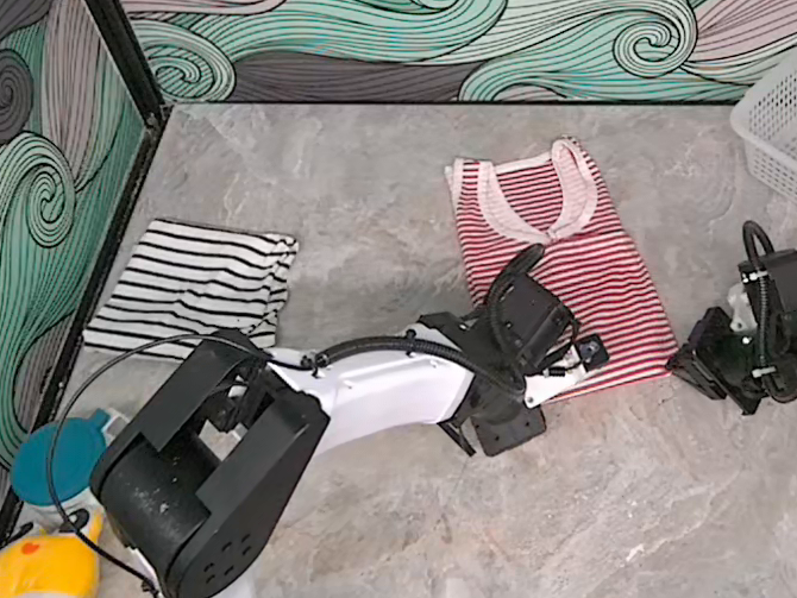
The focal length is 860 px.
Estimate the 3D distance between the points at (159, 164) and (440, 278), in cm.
42.9
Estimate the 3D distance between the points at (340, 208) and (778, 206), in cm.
57.0
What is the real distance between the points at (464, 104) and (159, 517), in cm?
85.6
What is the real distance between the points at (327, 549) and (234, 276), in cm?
34.4
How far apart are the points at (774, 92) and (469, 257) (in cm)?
45.5
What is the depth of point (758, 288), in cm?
78.7
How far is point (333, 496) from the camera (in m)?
0.877
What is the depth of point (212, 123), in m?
1.220
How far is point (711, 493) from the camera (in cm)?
88.3
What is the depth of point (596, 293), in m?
1.008
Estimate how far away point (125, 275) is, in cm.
103.4
